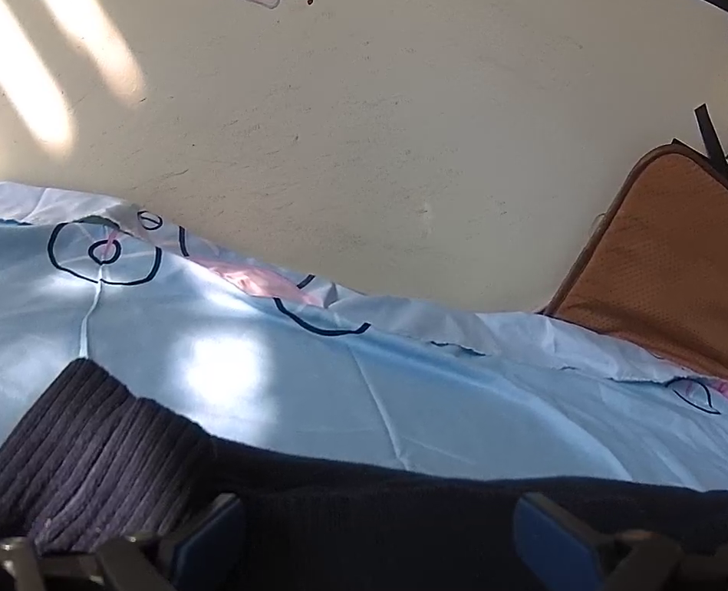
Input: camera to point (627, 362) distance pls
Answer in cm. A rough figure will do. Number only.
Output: 52
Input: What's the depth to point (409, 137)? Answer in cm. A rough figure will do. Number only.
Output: 47
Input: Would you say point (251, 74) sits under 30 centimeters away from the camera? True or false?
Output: False.
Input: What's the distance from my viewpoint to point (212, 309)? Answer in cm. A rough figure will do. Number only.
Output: 35
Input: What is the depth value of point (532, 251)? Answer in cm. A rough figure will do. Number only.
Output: 53
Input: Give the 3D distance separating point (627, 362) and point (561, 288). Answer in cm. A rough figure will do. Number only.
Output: 10
